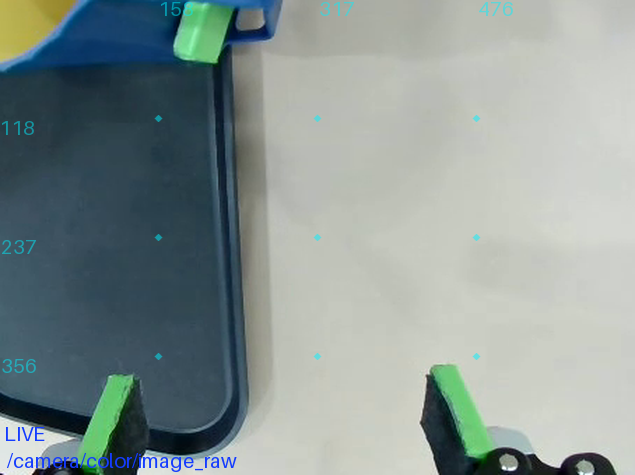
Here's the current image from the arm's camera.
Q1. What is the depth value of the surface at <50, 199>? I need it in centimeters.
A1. 29.6 centimetres.

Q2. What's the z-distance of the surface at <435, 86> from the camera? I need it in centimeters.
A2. 24.7 centimetres.

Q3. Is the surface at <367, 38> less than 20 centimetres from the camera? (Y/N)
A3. N.

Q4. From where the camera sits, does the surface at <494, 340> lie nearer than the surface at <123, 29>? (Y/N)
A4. N.

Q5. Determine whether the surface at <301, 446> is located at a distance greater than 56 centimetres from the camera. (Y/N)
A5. N.

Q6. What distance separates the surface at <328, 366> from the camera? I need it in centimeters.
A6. 29.1 centimetres.

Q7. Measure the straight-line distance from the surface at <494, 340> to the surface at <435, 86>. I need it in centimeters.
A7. 14.2 centimetres.

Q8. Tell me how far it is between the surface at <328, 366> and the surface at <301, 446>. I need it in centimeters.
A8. 6.3 centimetres.

